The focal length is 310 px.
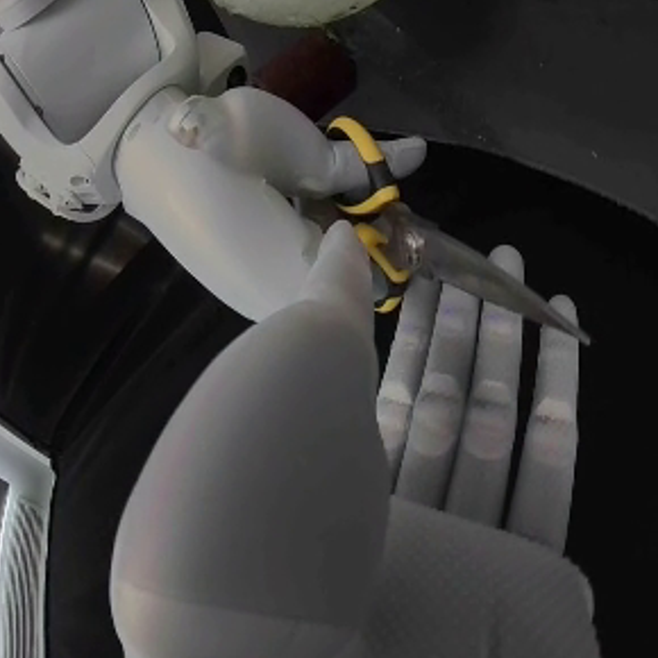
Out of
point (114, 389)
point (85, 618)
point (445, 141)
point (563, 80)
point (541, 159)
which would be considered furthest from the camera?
point (114, 389)

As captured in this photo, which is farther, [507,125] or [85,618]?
[85,618]

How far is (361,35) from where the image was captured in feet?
0.53

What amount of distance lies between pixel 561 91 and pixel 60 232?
1.33 meters

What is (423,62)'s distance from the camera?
6.88 inches

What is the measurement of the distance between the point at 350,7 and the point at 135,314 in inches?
49.66

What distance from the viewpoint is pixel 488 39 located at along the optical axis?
0.17 meters

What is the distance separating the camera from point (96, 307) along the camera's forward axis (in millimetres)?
1002

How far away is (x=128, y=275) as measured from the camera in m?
1.06

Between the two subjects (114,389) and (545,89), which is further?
(114,389)

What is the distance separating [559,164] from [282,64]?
0.31 metres

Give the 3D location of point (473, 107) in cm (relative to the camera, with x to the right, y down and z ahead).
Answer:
(12.6, -15.6, 22.9)

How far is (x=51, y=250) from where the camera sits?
844 mm

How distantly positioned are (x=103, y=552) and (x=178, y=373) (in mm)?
485

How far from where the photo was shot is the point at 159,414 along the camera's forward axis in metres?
0.79

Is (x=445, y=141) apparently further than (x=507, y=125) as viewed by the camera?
Yes

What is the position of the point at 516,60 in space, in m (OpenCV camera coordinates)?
(0.134, -0.156, 0.167)

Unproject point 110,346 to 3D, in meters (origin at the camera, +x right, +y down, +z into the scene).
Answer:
(-0.886, 0.048, 1.069)

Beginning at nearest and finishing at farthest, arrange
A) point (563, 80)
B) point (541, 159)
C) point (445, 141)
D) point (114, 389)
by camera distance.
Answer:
1. point (563, 80)
2. point (541, 159)
3. point (445, 141)
4. point (114, 389)

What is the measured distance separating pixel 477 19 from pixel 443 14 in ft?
0.10

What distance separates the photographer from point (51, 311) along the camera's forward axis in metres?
0.90

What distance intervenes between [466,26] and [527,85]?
2.32 inches

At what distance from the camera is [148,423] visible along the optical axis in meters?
0.80
